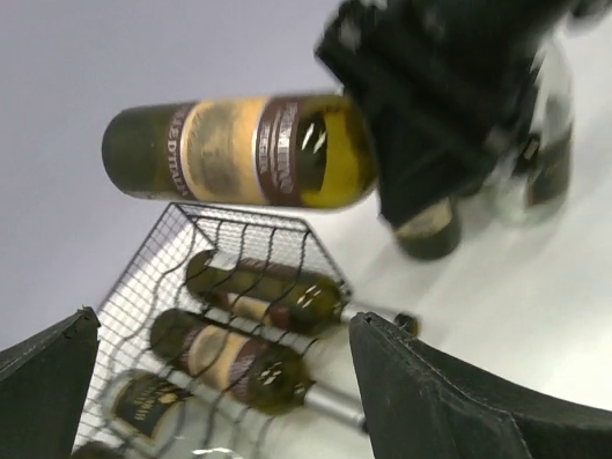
### Identify the direction, left or right, in which the wine rack located at [150, 288] must move to be horizontally centred in the picture.
right

### Using the wine bottle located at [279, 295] as the anchor, say whether the brown label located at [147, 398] is right or left of it in the image.
left

### Looking at this image, is the brown label narrow enough for a gripper whose fingers open to 10 cm?
yep

### Relative to the brown label, is the wine rack located at [150, 288] farther from or closer to the camera?
farther

### With the wine rack located at [150, 288] as the reference, is the brown label down or up on screen?
down

### To put the wine bottle at the brown label, which way in the frame must it move? Answer with up or down.
down

### compared to the wine bottle, is the wine rack located at [150, 288] farther from or closer to the camera?
farther

